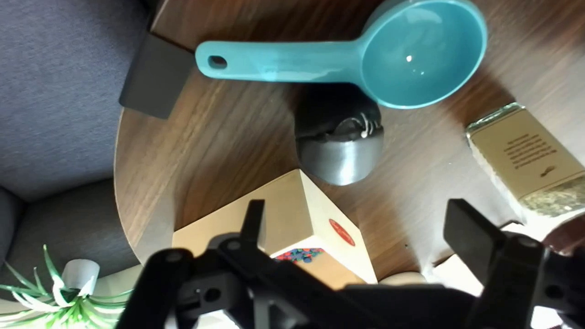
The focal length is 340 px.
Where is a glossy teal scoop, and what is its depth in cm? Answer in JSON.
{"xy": [411, 61], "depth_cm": 18.2}
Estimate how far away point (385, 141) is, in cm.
25.9
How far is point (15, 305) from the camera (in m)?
0.999
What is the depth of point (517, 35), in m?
0.206
